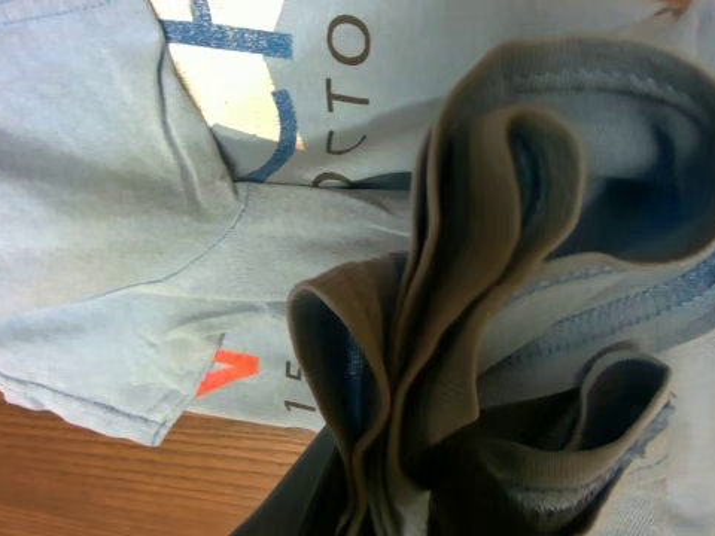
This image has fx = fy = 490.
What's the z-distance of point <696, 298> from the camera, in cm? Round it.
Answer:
16 cm
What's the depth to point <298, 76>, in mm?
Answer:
162 mm
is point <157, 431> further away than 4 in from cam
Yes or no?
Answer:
yes
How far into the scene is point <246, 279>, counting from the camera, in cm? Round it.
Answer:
18 cm
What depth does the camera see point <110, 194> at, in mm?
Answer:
177 mm
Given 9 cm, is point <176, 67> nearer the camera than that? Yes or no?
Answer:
no
